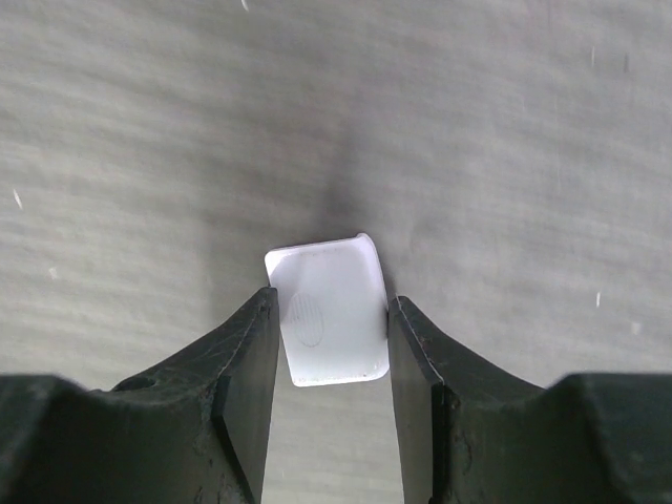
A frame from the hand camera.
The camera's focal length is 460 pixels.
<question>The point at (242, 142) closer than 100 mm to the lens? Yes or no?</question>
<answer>No</answer>
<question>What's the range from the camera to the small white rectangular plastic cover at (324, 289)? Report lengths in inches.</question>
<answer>Roughly 5.7 in</answer>
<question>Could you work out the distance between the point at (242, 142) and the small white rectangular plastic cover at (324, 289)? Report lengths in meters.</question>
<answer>Roughly 0.052 m</answer>
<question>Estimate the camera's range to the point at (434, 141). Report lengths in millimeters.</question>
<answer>Roughly 140 mm</answer>
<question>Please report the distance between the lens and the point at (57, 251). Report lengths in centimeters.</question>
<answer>Roughly 14.1 cm</answer>
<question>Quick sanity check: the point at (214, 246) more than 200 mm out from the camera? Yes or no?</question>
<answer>No</answer>
